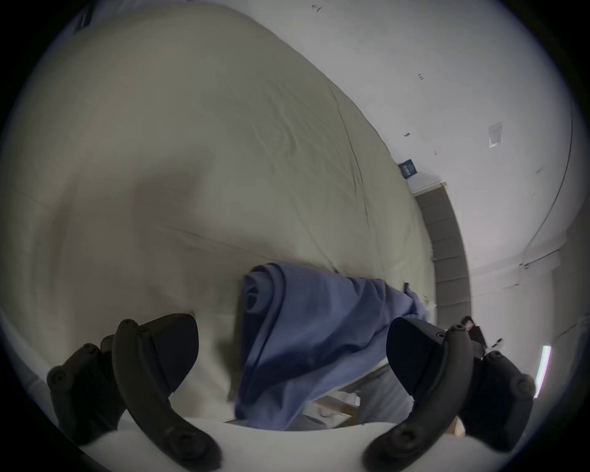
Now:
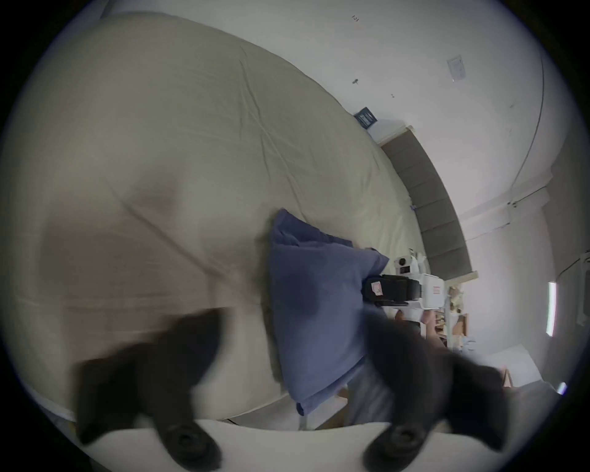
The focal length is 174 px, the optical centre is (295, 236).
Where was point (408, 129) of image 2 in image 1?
[442, 185]
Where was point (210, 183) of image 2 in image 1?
[344, 232]
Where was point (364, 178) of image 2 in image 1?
[405, 232]
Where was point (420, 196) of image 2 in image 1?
[441, 250]
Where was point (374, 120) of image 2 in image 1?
[415, 172]
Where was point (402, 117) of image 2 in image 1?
[439, 173]
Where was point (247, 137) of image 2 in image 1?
[355, 196]
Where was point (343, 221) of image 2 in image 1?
[393, 267]
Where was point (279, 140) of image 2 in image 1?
[368, 199]
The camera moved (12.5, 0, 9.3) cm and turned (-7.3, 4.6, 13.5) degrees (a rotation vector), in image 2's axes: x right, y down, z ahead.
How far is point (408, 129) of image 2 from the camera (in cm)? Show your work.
Match in image 1: (442, 185)
Lens distortion: too large to triangulate
Depth ≈ 102.4 cm
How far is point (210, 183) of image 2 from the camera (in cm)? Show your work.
Match in image 1: (344, 232)
Lens distortion: too large to triangulate
Depth ≈ 15.0 cm
